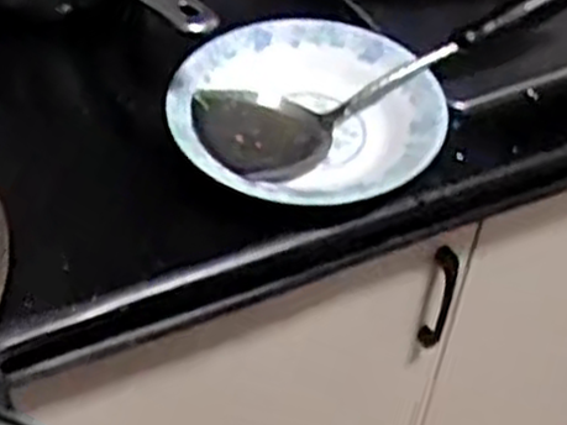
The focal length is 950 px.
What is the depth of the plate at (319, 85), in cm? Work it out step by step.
Edges: (165, 111), (449, 113)
Physical size ≈ 20.8 cm
Size in the image = √((449 - 165)² + (113 - 111)²) = 284 px
Distance = focal length · physical size / size in the image = 950 · 20.8 / 284 = 69.6 cm
